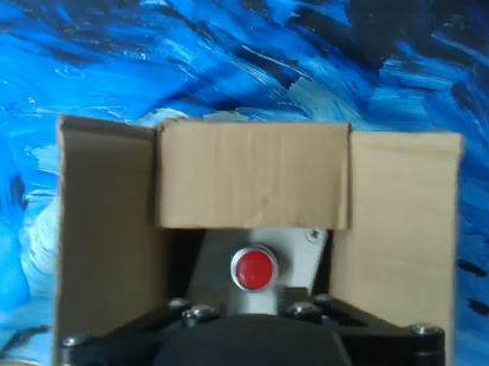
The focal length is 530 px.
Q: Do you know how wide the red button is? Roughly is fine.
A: 2 cm
